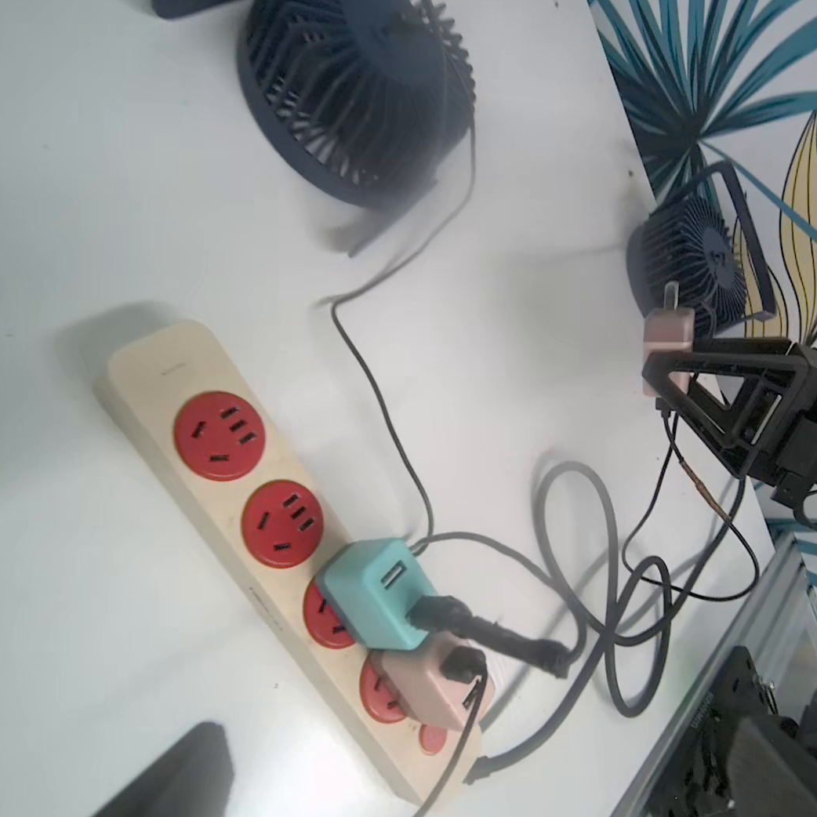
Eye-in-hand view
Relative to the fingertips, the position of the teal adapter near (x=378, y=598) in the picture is higher.
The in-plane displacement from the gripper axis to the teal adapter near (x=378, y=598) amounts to 4.0 centimeters left and 5.9 centimeters down.
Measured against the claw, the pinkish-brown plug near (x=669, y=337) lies right.
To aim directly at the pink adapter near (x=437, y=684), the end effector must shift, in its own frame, down.
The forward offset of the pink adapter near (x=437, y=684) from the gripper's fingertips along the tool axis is 9.1 centimeters.
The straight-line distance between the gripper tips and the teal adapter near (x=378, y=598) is 12.1 centimeters.
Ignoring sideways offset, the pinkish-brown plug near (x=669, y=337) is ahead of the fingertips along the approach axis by 23.9 centimeters.
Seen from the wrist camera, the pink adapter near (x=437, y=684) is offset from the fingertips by 1.7 centimeters left.
